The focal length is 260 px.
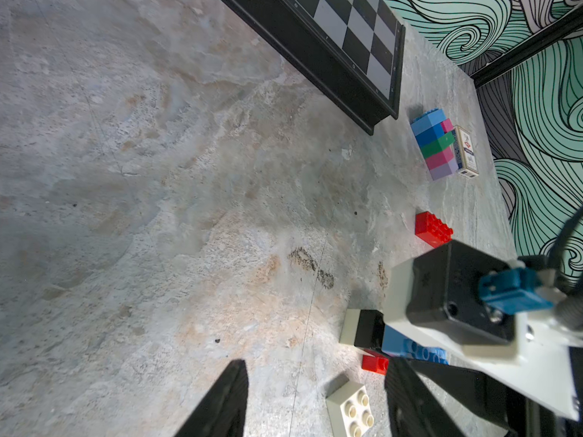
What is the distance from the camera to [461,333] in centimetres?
10.6

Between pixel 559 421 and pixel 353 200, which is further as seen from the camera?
pixel 353 200

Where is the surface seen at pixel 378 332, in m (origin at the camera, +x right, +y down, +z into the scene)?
(0.077, 0.093, 0.217)

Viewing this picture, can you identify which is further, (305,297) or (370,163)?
(370,163)

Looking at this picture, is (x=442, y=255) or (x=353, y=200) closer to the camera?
(x=442, y=255)

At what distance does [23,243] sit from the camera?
0.15 metres

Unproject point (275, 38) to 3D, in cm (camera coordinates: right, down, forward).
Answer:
(-1.5, -17.8, 27.8)

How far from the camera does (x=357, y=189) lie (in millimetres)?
303

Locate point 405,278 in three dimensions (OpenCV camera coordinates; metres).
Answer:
(0.063, 0.031, 0.135)

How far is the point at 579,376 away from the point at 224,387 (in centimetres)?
17.5

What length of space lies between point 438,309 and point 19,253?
20.8 cm

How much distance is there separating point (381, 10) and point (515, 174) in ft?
1.89

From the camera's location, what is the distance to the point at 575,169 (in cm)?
54.5

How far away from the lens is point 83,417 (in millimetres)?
144

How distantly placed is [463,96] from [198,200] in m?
0.69

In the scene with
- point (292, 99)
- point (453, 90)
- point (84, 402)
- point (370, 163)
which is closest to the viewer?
point (84, 402)

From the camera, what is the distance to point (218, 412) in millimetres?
70

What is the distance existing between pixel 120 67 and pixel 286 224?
0.16m

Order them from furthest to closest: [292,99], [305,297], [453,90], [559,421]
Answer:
[453,90]
[292,99]
[305,297]
[559,421]

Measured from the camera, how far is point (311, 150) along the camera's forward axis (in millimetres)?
276

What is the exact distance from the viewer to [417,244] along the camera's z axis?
0.35 meters

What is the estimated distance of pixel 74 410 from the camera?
0.468 feet

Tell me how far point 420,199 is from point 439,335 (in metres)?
0.30
